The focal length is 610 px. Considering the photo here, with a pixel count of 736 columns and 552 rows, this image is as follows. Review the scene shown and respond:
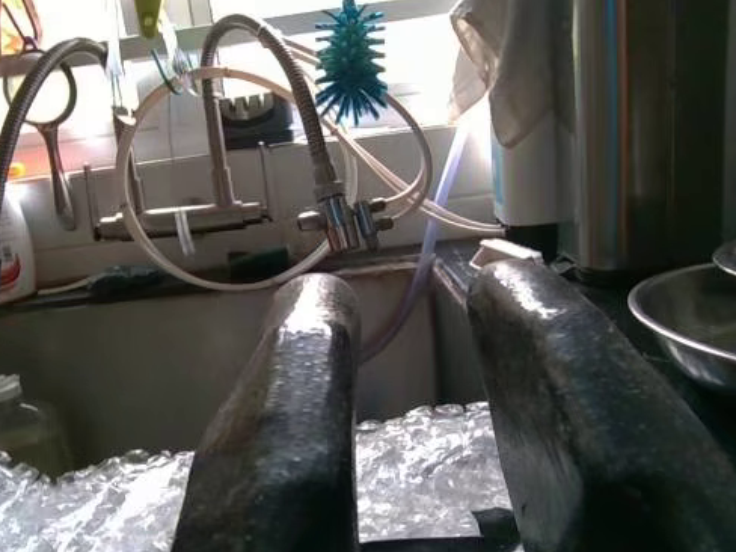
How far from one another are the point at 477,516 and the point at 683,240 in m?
0.325

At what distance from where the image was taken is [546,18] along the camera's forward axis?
1.549 feet

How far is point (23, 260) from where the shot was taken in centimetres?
61.6

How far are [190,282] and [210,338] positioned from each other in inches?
2.74

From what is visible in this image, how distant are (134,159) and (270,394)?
63.0 cm

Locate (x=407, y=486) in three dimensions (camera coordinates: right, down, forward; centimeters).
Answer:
(1.1, 6.0, 16.8)

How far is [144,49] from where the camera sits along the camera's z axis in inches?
22.84

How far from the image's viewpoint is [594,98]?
16.16 inches

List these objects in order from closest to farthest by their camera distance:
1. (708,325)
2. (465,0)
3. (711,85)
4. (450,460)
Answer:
(450,460)
(708,325)
(711,85)
(465,0)

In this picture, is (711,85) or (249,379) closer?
(249,379)

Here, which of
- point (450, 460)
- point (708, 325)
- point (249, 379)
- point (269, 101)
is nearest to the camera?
point (249, 379)

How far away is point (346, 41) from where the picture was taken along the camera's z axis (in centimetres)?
45.7

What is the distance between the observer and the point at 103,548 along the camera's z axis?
0.155 meters

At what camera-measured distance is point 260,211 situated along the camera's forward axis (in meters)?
0.602

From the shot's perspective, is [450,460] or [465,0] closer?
[450,460]

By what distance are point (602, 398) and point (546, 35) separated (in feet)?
1.550

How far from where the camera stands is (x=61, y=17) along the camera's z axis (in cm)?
63.3

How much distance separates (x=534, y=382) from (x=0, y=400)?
2.010 ft

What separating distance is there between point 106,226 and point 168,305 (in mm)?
103

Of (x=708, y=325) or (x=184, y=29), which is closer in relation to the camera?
(x=708, y=325)

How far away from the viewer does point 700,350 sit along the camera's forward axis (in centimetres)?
23.5

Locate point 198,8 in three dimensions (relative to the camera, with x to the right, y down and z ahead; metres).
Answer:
(-0.198, -0.312, 0.677)

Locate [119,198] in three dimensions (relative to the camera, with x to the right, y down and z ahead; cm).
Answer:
(-25.1, -7.9, 57.8)
